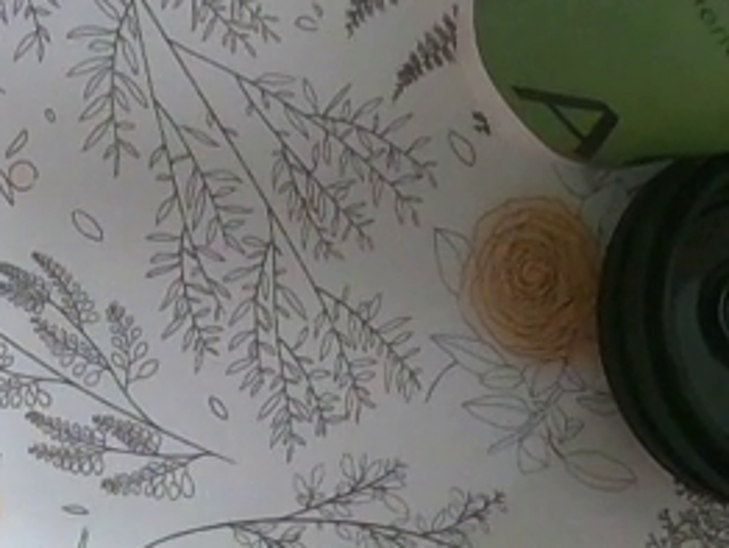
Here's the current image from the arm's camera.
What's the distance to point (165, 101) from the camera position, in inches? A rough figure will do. Roughly 9 in from the viewpoint.
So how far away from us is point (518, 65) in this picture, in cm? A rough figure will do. I'd say 24 cm.
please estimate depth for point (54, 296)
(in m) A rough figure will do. Somewhere near 0.22 m.
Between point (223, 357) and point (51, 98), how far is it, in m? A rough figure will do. It comes to 0.07 m.
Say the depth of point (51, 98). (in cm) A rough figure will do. About 22 cm.
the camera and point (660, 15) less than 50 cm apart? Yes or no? Yes
